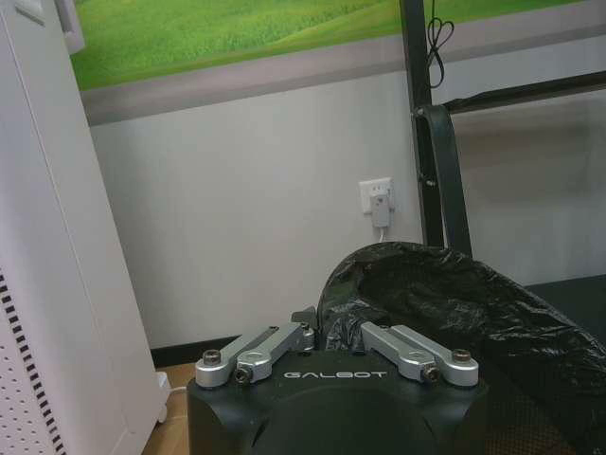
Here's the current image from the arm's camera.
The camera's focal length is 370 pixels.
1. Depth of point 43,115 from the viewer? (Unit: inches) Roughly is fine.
22in
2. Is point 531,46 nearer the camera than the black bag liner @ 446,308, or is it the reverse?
The black bag liner @ 446,308
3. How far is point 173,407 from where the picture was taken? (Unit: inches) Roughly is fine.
35in
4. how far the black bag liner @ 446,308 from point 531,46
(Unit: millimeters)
924mm
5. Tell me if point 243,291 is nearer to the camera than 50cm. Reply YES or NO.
NO
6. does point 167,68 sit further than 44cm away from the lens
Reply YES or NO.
YES
